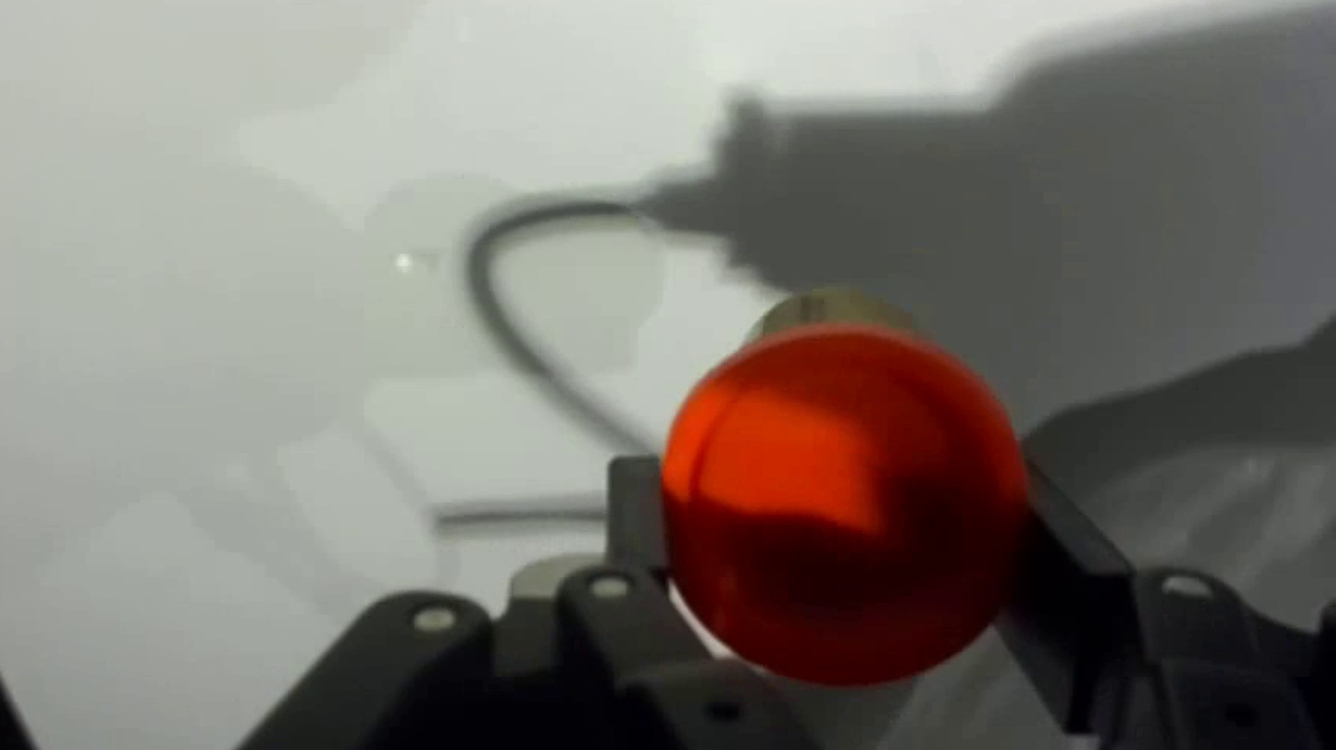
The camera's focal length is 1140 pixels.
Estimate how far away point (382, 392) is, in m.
0.333
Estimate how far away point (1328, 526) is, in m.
0.284
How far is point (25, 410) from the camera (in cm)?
36.1
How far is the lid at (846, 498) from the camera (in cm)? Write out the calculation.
Physical span ≈ 5.0 cm
Opposite edges: (830, 320), (863, 686)
Span in the image = sqrt((863 - 830)^2 + (686 - 320)^2) = 367 px
Depth = focal length * physical span / span in the image = 1140 * 5.0 / 367 = 15.5 cm
